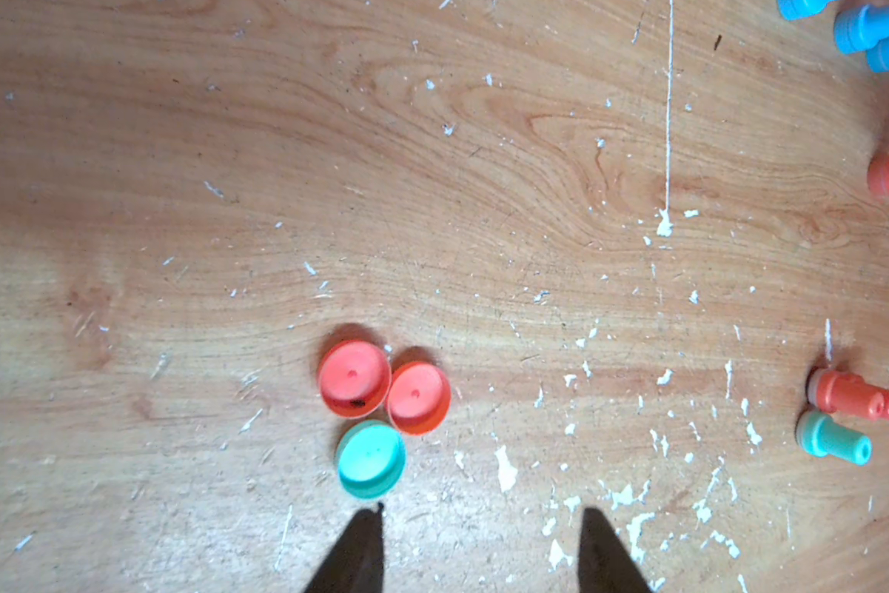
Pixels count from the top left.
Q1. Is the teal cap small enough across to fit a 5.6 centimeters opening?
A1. Yep

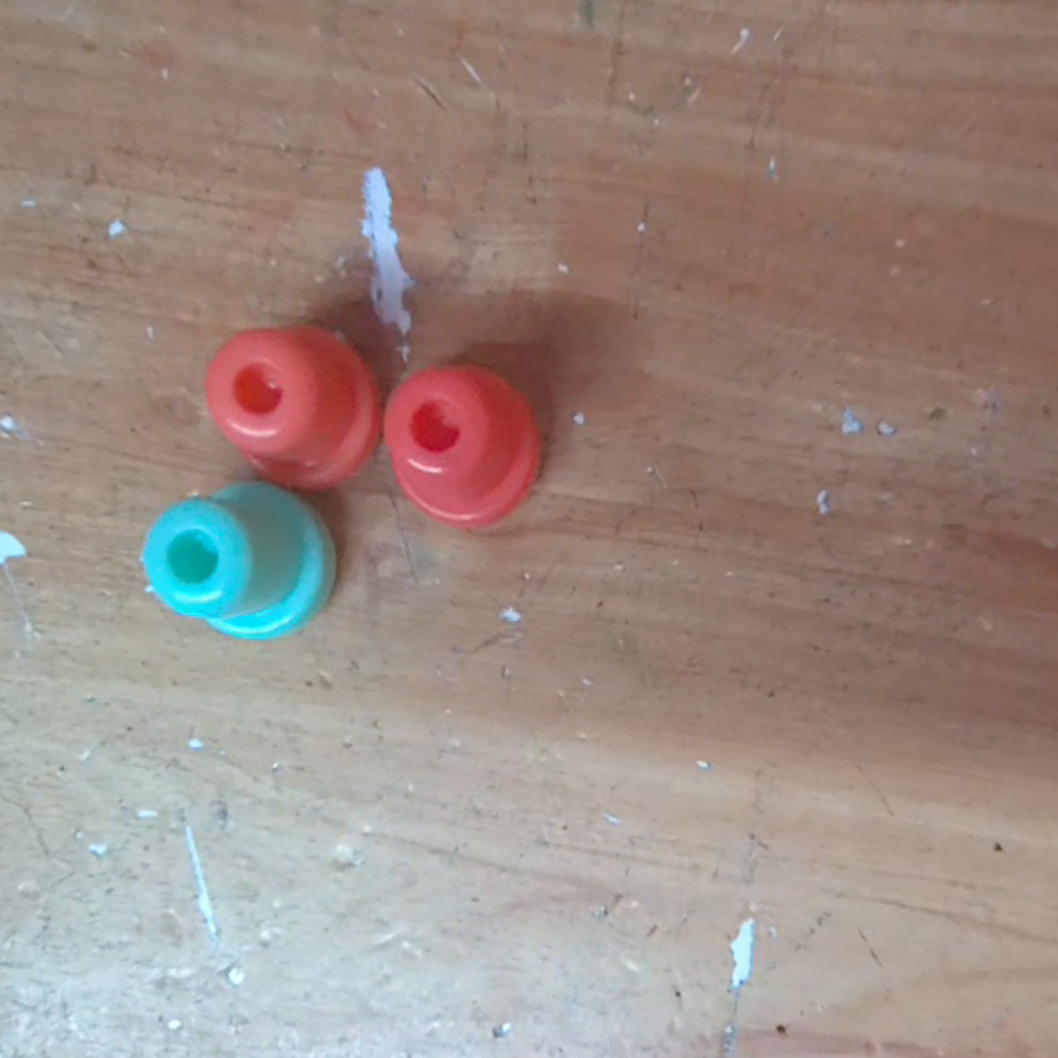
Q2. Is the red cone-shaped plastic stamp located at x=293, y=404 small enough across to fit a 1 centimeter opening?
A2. Nope

